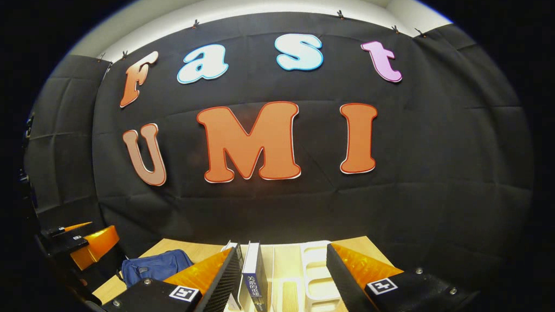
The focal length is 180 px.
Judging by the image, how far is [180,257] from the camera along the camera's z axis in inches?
18.25

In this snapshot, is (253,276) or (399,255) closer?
(253,276)

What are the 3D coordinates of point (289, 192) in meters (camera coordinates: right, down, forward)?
(0.049, 0.162, 0.666)

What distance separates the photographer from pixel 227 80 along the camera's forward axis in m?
0.602

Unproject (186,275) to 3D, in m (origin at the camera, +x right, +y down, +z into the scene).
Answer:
(-0.062, 0.089, 0.077)

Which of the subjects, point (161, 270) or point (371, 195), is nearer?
point (161, 270)

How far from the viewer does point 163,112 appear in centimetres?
59.8

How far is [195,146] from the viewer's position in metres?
0.627

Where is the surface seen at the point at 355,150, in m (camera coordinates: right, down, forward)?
(0.315, -0.032, 0.656)

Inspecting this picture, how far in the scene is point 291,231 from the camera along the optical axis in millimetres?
691

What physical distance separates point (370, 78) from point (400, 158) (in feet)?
1.445

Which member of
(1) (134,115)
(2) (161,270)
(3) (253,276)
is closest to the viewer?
(3) (253,276)

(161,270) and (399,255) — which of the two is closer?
(161,270)

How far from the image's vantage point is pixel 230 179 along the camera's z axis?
0.646 m

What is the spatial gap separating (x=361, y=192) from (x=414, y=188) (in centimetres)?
33.8

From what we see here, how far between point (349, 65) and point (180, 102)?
0.725 metres

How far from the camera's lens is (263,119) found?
622 millimetres

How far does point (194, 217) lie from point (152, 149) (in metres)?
0.390

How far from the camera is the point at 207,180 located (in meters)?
0.643

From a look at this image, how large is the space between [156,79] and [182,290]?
2.858 feet

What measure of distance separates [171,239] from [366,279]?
0.960 meters

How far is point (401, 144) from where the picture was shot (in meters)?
0.664

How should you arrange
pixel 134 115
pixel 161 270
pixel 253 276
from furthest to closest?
pixel 134 115 → pixel 161 270 → pixel 253 276
